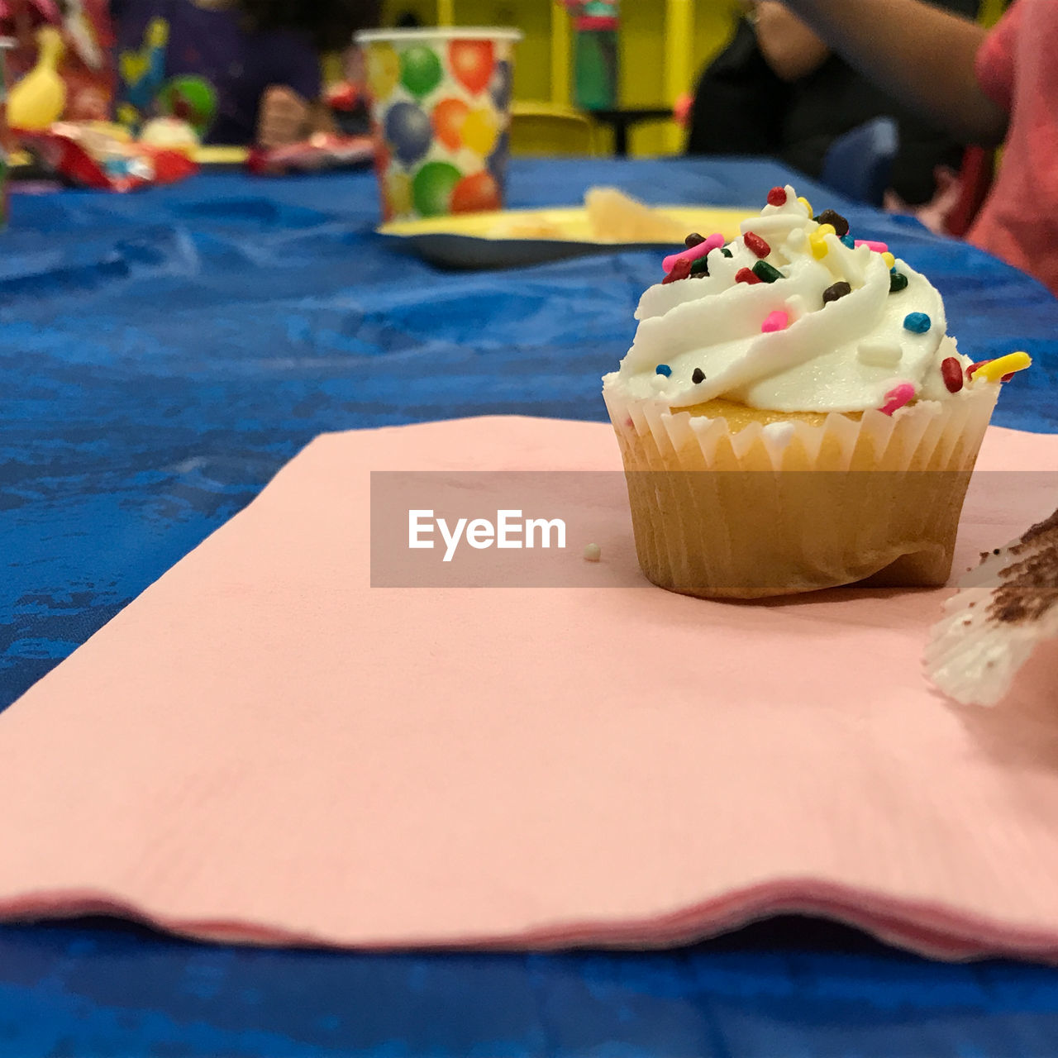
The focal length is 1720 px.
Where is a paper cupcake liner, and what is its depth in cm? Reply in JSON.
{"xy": [800, 494], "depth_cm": 21.3}
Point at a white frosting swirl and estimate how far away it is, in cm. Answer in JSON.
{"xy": [797, 352], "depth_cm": 21.4}
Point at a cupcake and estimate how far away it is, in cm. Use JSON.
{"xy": [797, 412], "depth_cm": 21.3}
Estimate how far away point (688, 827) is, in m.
0.17
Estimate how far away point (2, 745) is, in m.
0.18
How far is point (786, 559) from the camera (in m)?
0.21
